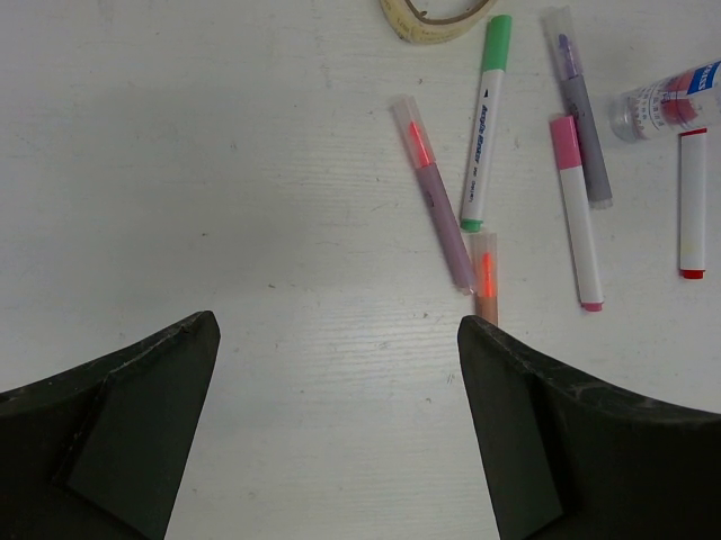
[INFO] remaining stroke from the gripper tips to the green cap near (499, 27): 18.5 cm
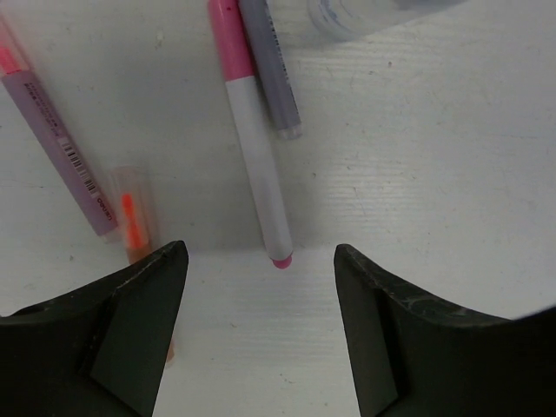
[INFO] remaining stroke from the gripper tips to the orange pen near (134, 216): 1.9 cm
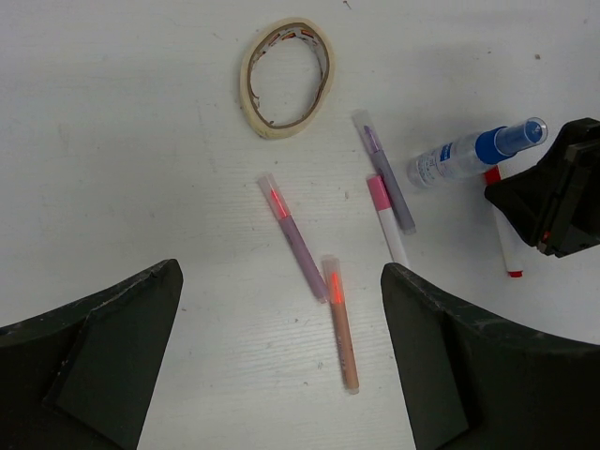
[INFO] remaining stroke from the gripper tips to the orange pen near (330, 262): 10.1 cm
